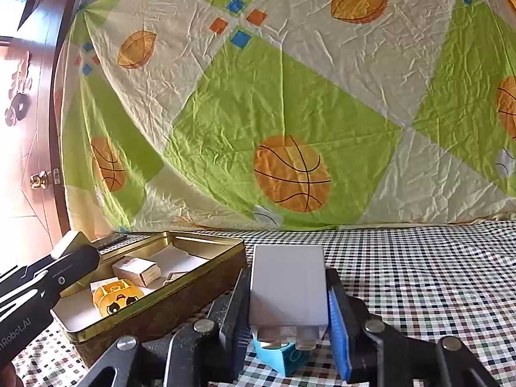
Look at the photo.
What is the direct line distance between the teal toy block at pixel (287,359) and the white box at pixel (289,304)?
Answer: 115 mm
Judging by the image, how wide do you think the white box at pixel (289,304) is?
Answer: 31 mm
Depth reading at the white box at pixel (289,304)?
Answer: 99 mm
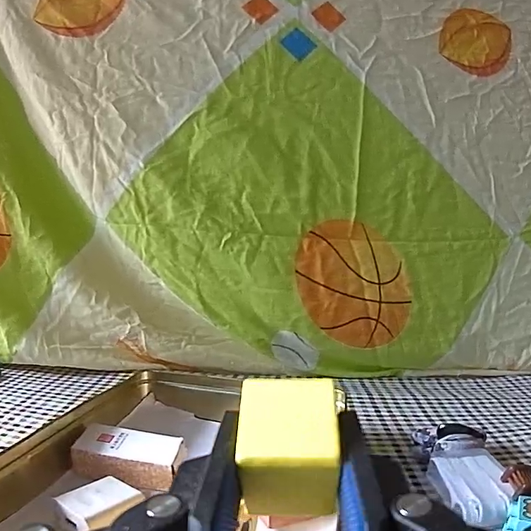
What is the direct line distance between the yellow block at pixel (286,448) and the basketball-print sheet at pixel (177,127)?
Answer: 472 mm
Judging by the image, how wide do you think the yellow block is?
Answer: 25 mm
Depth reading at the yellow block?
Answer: 98 mm
